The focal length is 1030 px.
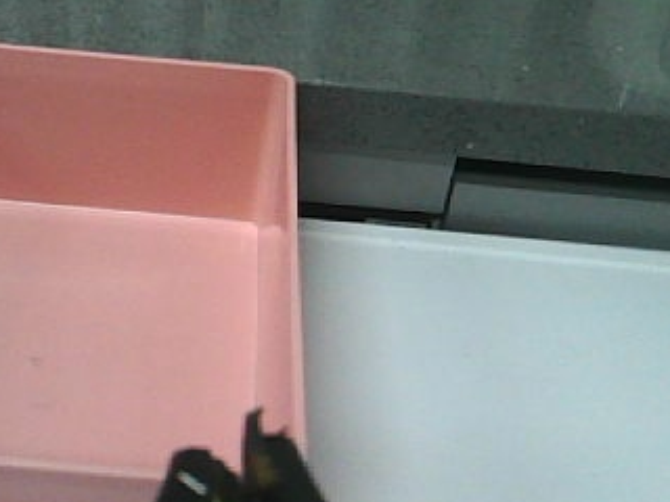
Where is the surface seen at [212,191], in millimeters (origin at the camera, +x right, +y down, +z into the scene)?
(-73, -36, 611)

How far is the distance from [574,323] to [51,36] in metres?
0.346

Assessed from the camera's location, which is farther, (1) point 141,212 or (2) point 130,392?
(1) point 141,212

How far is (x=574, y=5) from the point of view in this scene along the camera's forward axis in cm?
75.7

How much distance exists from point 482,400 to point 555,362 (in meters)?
0.057

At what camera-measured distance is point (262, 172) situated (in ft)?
1.962

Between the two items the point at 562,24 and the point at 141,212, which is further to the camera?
the point at 562,24

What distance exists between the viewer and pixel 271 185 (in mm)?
565

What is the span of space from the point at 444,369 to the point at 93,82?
24.7 centimetres

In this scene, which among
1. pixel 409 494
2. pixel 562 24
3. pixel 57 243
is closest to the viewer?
pixel 409 494

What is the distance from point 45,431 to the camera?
45.6 cm

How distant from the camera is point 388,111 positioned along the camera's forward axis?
1.996 feet

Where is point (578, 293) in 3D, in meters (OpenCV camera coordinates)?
(0.140, 0.025, 0.619)

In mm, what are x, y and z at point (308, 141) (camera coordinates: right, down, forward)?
(-16, -66, 621)

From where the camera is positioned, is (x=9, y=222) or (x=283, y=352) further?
(x=9, y=222)

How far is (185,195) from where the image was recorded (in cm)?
61.1

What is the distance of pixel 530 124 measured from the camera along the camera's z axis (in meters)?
0.615

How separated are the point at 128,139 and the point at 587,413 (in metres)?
0.288

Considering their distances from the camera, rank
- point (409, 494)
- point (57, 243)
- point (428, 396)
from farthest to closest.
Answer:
1. point (57, 243)
2. point (428, 396)
3. point (409, 494)

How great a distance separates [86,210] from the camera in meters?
0.612

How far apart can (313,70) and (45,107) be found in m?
0.158

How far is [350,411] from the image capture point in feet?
1.660

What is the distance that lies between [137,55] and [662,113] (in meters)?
0.304
